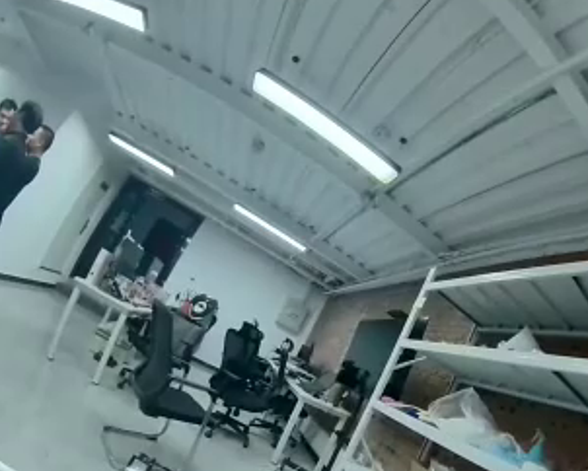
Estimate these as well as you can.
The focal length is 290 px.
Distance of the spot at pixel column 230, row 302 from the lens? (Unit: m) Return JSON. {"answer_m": 4.89}
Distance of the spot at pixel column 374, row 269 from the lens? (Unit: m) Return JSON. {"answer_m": 4.56}
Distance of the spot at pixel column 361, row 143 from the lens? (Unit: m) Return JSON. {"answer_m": 2.01}
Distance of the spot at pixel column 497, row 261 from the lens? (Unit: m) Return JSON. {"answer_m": 2.01}
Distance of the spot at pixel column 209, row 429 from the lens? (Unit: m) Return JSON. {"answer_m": 2.23}
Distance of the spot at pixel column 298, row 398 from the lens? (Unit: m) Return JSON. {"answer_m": 2.39}
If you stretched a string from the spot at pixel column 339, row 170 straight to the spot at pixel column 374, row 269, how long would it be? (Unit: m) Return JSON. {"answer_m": 2.26}
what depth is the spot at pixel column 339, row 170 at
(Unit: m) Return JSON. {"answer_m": 2.80}
